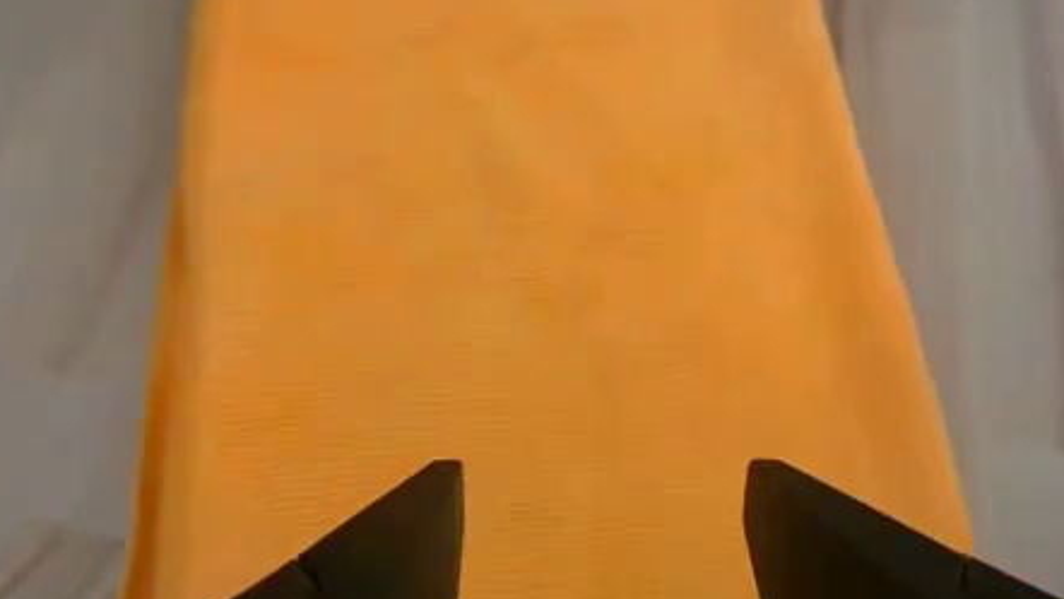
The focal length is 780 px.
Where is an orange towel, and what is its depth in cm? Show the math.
Position in the image: (530, 253)
Edge pixels: (157, 350), (918, 350)
Size in the image = 918 - 157 = 761 px
Real size ≈ 20.1 cm
Distance = focal length * real size / size in the image = 780 * 20.1 / 761 = 20.6 cm
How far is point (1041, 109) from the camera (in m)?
0.259
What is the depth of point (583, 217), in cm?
22.0
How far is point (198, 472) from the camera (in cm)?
18.1
